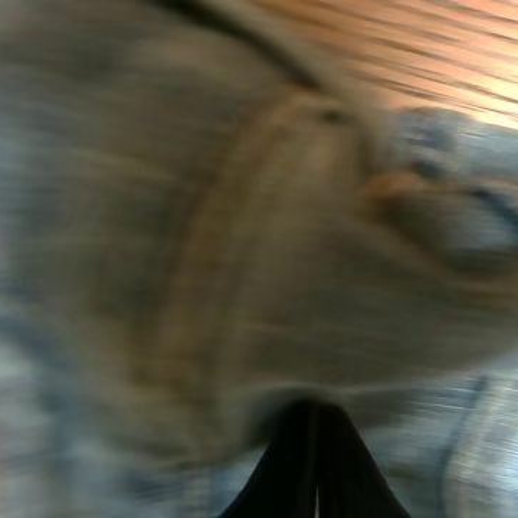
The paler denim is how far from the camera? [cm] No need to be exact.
12 cm

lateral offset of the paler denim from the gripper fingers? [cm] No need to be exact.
3 cm to the left

